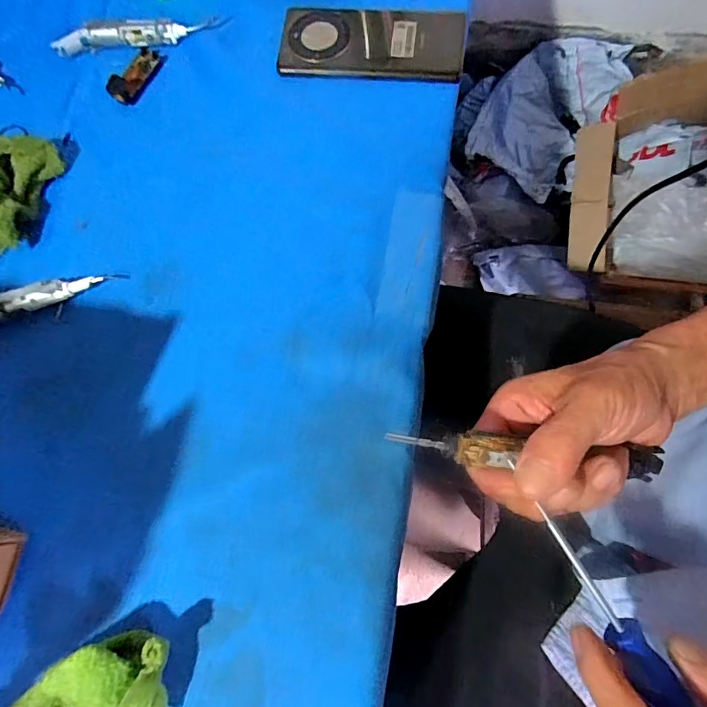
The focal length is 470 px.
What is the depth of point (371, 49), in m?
0.407
